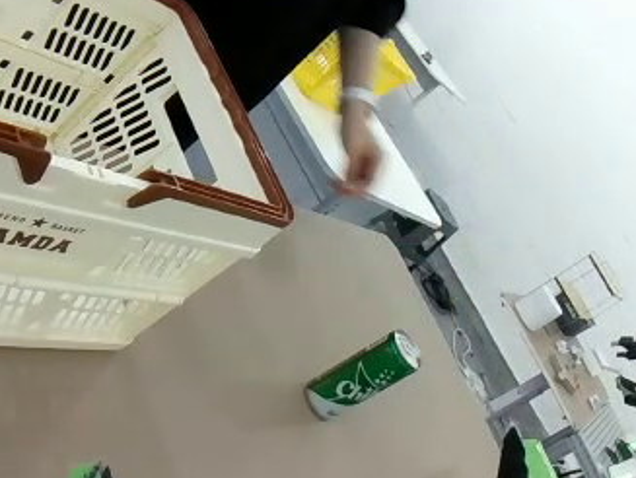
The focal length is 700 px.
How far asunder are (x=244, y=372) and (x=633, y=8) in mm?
4471

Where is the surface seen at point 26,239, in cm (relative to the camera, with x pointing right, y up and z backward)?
(-17.5, 0.1, -39.8)

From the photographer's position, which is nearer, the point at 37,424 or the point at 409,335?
the point at 37,424

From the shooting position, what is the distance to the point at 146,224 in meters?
0.437

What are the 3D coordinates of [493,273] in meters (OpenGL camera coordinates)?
(1.192, -0.217, -4.677)

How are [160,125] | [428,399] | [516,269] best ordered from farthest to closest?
[516,269] > [428,399] > [160,125]

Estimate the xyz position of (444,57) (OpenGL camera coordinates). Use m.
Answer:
(0.918, 1.306, -4.900)

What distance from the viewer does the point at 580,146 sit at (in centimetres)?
439.3

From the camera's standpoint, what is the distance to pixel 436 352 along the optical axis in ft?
4.003

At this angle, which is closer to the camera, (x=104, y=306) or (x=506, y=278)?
(x=104, y=306)

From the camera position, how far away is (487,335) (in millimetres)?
4614

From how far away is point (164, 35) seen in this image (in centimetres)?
62.2

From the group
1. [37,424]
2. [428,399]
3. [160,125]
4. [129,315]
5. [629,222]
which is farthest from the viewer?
[629,222]

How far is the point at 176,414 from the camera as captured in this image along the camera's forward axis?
1.999ft

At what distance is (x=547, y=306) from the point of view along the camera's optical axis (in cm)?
281.6

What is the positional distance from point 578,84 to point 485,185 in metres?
0.943

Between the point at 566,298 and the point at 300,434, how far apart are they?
249.8cm

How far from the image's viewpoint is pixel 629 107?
424.4 centimetres

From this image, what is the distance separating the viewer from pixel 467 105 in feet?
15.732

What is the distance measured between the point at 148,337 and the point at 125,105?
0.726 ft

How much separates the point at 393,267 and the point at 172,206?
0.901 metres

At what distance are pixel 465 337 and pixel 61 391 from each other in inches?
172.07

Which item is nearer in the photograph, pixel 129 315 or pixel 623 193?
pixel 129 315
